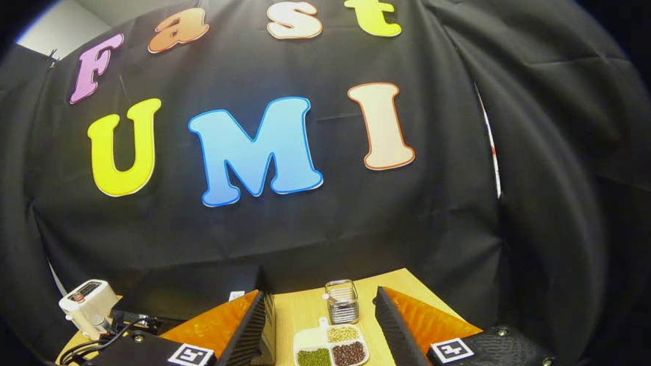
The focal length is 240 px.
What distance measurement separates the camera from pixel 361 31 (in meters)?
0.660

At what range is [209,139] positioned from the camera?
0.586 meters

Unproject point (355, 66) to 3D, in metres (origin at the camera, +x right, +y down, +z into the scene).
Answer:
(0.096, -0.418, 0.656)

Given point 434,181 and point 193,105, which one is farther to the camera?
point 434,181

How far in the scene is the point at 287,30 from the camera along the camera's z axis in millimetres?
616

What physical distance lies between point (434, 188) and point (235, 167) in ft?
2.022

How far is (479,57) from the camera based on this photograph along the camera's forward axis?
2.016 ft

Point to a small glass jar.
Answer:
(341, 300)

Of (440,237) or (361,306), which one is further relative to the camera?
(440,237)

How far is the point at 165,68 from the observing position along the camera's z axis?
53.8 centimetres

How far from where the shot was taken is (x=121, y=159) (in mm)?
522

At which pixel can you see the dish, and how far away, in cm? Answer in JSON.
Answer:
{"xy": [330, 352], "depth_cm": 38.3}

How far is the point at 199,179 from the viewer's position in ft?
1.948

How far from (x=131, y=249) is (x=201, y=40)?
81.0 centimetres

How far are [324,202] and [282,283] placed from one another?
320 millimetres

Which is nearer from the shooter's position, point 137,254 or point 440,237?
point 137,254

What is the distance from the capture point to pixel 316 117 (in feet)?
2.107

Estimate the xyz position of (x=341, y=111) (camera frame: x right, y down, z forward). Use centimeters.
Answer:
(4.8, -23.6, 65.4)

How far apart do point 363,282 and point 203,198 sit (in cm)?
57.7
